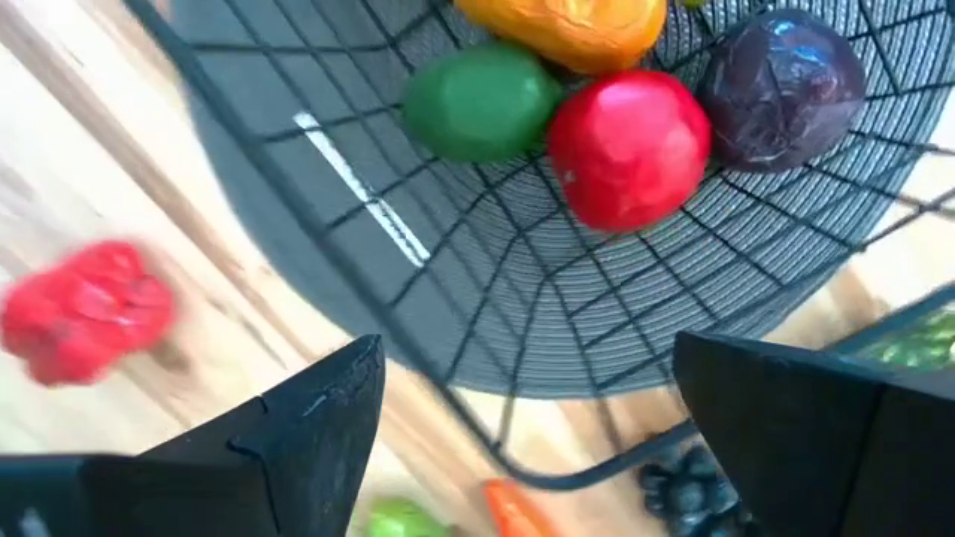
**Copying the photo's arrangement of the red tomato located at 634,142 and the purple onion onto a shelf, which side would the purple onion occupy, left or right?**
right

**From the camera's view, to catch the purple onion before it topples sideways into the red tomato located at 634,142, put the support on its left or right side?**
left

